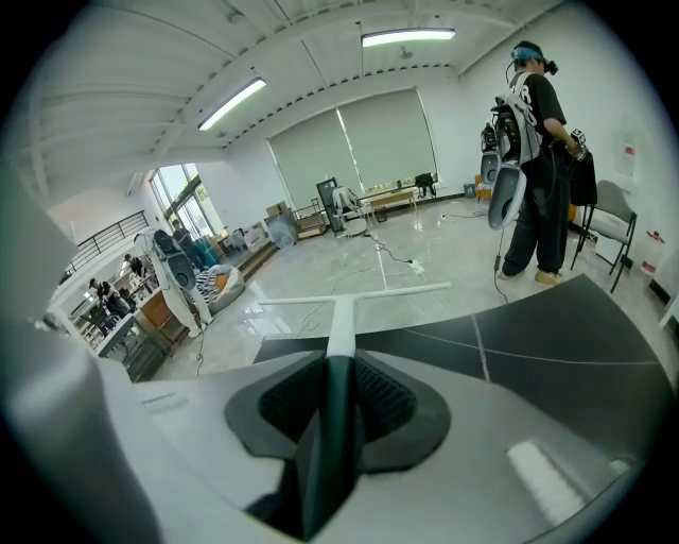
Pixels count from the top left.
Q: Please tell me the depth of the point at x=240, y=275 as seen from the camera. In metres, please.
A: 2.536 metres
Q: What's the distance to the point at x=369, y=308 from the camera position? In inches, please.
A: 51.9 inches
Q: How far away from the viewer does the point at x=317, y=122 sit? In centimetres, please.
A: 292.1 centimetres
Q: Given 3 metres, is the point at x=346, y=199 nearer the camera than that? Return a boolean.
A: True
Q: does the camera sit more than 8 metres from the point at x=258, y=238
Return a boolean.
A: False
